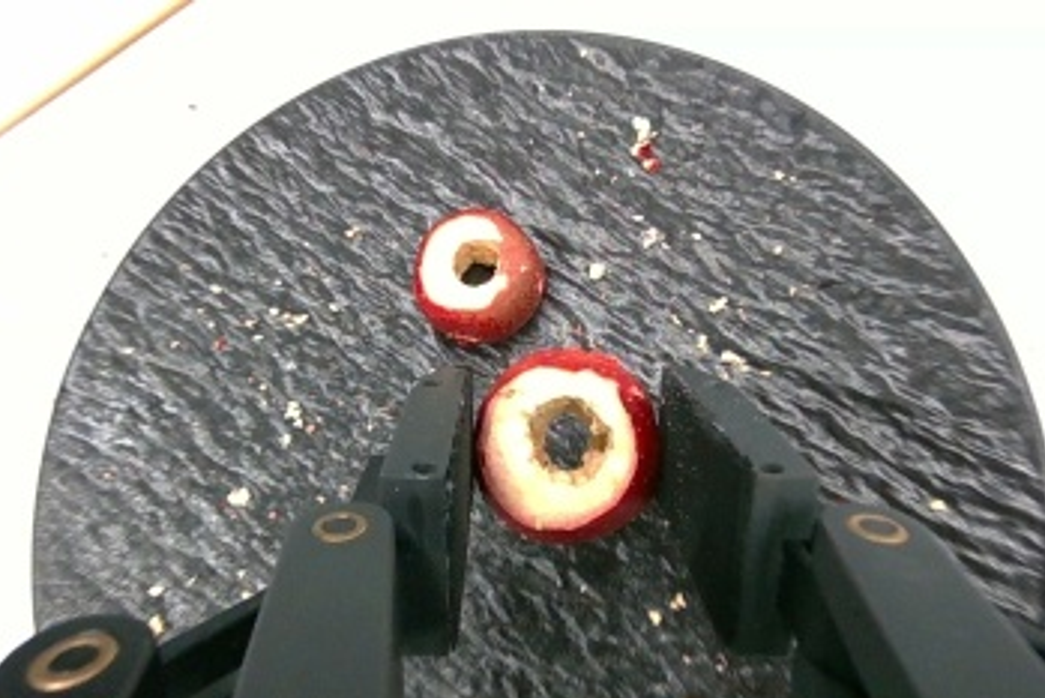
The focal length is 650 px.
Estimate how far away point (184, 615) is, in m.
0.146
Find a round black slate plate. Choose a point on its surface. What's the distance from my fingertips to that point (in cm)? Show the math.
Where the fingertips would meet: pixel (561, 396), depth ≈ 11.2 cm
Round black slate plate: pixel (259, 346), depth ≈ 16.1 cm
Forward = object depth - fingertip depth = 16.1 - 11.2 = 4.9 cm
Right of the fingertips ≈ -7.1 cm
Down from the fingertips ≈ -1.0 cm
Total distance = √(forward² + right² + down²) = √(4.9² + (-7.1)² + (-1.0)²) = 8.7 cm
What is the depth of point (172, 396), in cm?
15.9
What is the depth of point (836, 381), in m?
0.134
